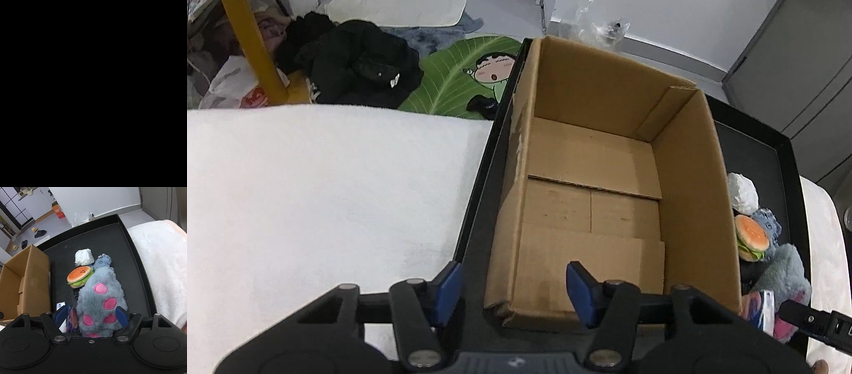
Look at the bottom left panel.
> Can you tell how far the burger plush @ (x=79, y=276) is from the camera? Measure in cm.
22.0 cm.
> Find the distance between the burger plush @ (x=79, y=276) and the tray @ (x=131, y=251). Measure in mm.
144 mm.
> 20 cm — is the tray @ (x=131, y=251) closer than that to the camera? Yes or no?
No.
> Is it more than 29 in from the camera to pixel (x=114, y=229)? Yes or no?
No.
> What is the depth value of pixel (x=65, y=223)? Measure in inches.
54.4 in.
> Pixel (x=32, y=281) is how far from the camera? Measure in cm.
20.5 cm.
